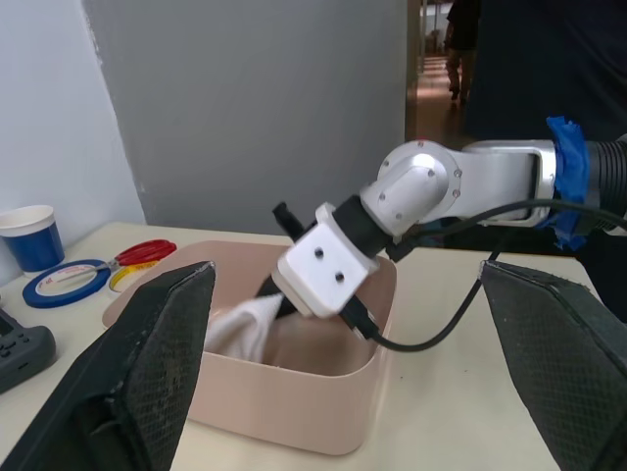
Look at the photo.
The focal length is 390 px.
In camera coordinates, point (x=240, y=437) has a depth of 0.309 m.
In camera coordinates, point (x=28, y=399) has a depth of 0.382 m.
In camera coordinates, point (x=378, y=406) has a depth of 0.332 m.
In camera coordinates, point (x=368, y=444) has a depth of 0.302 m.
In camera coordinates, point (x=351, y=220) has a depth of 0.253 m.
